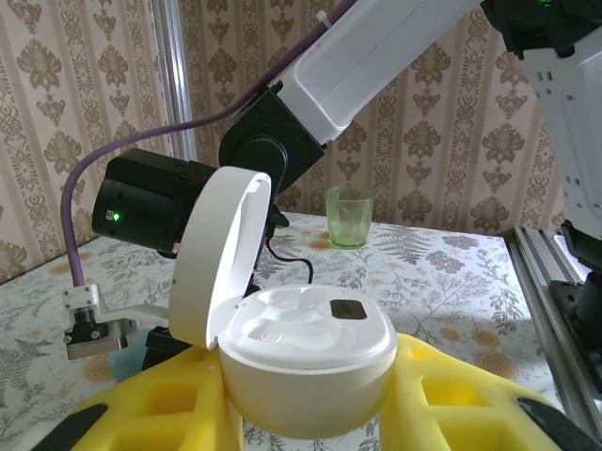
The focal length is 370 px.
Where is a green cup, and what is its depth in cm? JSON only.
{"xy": [350, 216], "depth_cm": 59.3}
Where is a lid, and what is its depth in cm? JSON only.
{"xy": [221, 258], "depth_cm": 6.8}
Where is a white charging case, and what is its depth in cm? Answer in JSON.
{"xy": [315, 361], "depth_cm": 6.5}
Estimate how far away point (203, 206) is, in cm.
7.3
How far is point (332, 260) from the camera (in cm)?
58.4
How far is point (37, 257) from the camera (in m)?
0.585
